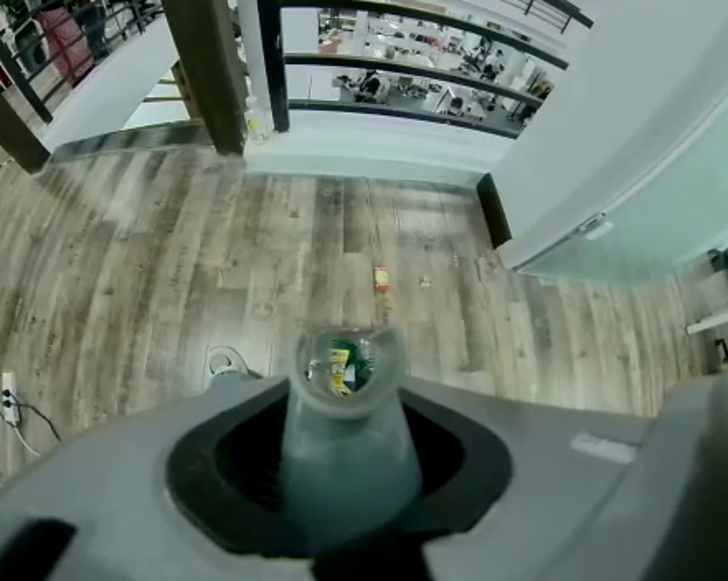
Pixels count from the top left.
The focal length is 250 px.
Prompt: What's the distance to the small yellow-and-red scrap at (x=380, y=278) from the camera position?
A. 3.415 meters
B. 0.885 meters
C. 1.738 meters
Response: B

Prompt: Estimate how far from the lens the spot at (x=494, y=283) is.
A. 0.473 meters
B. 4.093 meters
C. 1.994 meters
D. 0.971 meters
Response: D

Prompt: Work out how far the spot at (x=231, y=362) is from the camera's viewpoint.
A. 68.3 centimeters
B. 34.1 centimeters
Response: A

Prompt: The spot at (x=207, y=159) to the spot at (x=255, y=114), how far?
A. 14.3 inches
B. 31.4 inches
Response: A

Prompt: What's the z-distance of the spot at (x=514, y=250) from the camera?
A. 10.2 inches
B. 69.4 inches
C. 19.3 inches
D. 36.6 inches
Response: D

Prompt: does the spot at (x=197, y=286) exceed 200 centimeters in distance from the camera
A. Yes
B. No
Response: B

